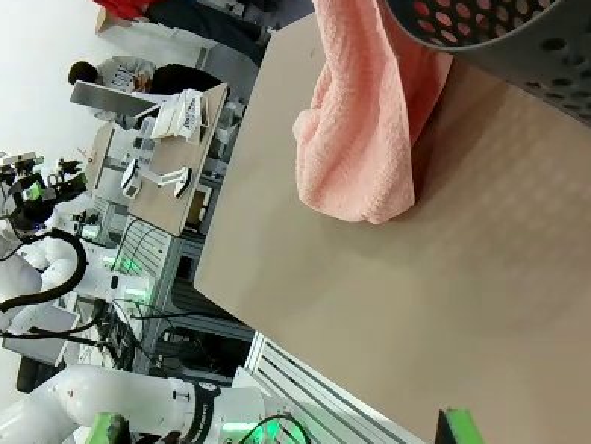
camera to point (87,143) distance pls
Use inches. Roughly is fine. Somewhere near 141 in.
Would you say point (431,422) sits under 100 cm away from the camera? yep
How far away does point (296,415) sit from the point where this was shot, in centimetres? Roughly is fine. Point (296,415) sits about 95 cm away.
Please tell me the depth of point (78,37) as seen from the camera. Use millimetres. About 3414 mm.
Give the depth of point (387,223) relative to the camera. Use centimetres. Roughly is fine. It's about 65 cm away.
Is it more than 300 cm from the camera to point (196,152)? nope
